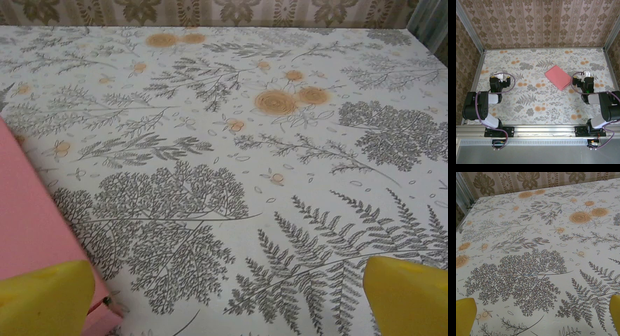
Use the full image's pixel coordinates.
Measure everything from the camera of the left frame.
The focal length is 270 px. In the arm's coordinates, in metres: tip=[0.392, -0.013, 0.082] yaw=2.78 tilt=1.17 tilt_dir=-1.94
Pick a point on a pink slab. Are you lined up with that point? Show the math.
Pink slab: at (30, 231)
Going straight down, the gripper lands at: (226, 321)
Offset right in the image ≈ -0.105 m
Offset up in the image ≈ 0.037 m
Image right, in the arm's axes = (cos(yaw), sin(yaw)) = (cos(2.78), sin(2.78)) = (-0.935, 0.354)
Image up, in the arm's axes = (-sin(yaw), cos(yaw)) = (-0.354, -0.935)
Move = offset right × image right + offset up × image up = -0.105 × (-0.935, 0.354) + 0.037 × (-0.354, -0.935) = (0.085, -0.072) m
Target = tip + move = (0.392, -0.013) + (0.085, -0.072) = (0.477, -0.085) m
Length of the move = √(0.085² + (-0.072)²) = 0.111 m
Lined up (within 0.02 m)? 0.111 ≥ 0.02, so no
